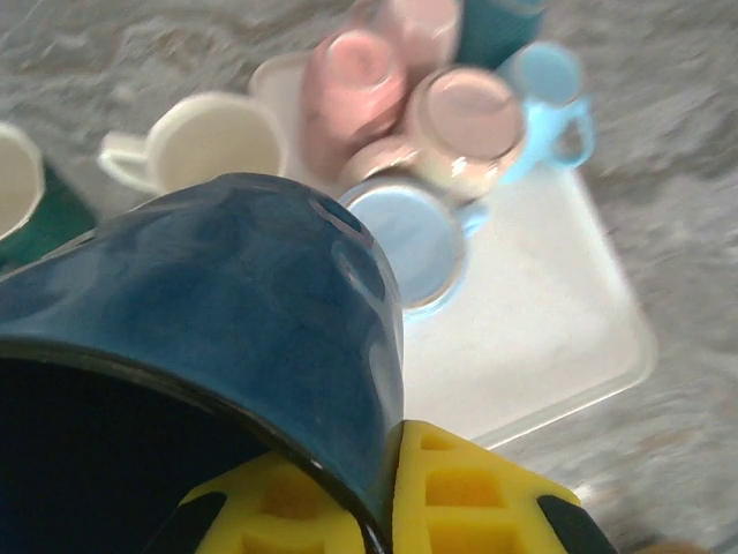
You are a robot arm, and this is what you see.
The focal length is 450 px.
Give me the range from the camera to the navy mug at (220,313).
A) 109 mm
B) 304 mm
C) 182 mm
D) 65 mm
D

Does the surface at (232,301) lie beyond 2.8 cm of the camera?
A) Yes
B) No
A

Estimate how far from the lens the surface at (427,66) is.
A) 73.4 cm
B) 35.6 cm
B

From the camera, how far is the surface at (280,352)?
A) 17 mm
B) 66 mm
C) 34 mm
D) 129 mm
B

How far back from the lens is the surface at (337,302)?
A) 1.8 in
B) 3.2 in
B

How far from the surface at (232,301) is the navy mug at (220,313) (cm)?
0.3 cm

